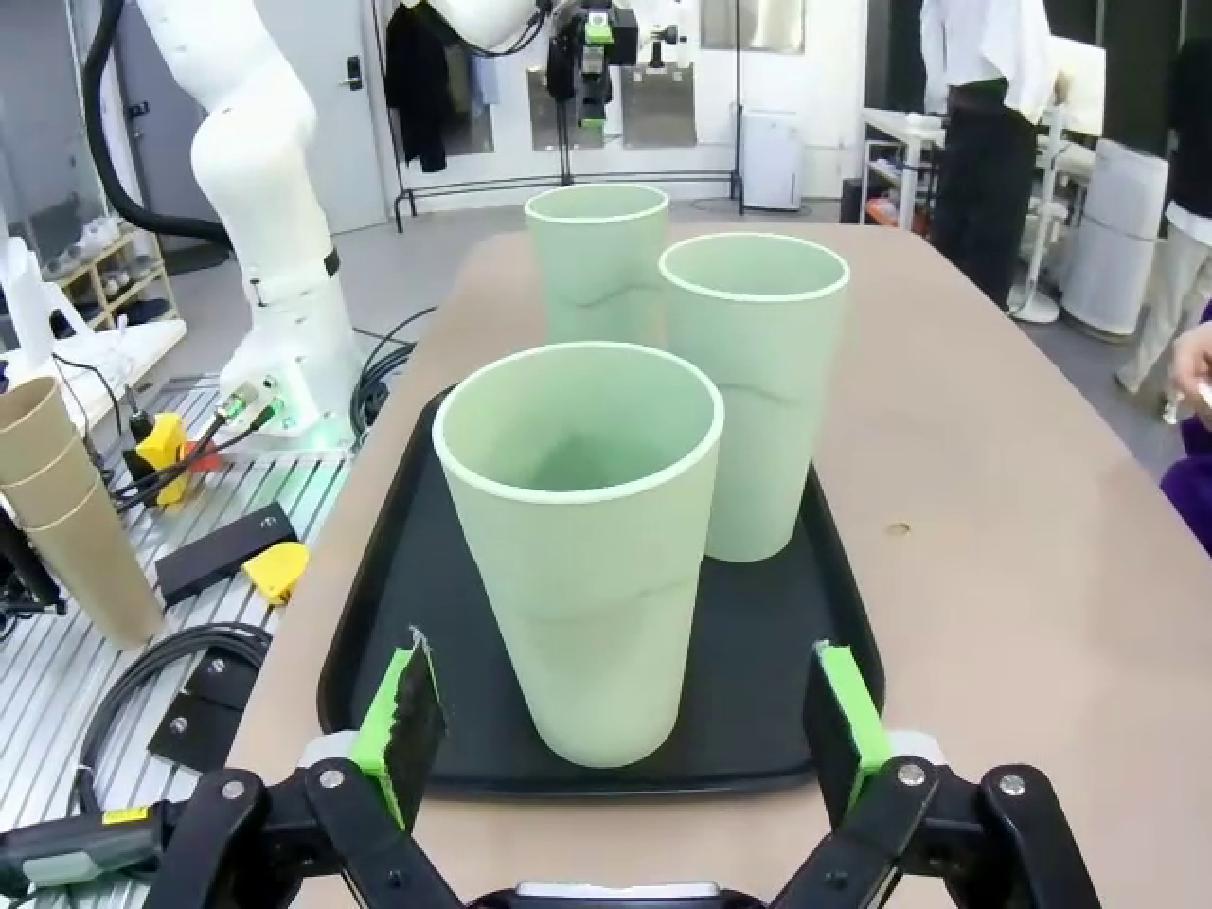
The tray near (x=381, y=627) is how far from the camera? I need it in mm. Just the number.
337
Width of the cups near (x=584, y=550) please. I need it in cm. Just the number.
7.5
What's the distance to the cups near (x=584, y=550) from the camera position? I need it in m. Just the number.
0.183
